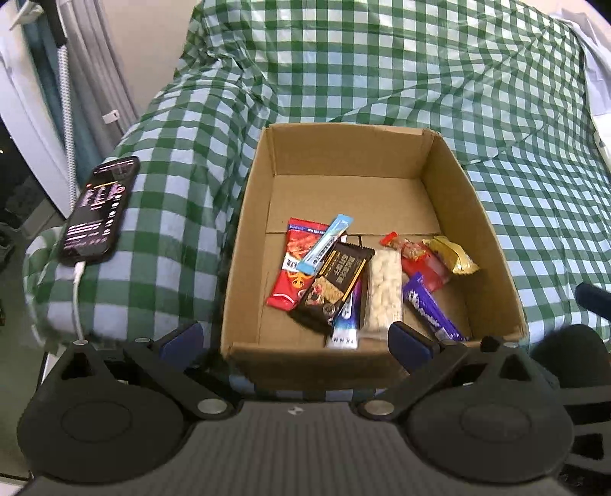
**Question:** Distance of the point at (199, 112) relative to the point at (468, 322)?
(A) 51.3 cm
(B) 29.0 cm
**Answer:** A

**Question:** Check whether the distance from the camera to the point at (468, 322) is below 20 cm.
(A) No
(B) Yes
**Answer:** A

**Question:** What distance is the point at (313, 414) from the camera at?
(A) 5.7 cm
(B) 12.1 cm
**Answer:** A

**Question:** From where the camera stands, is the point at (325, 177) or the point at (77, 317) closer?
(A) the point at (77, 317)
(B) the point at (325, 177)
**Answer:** A

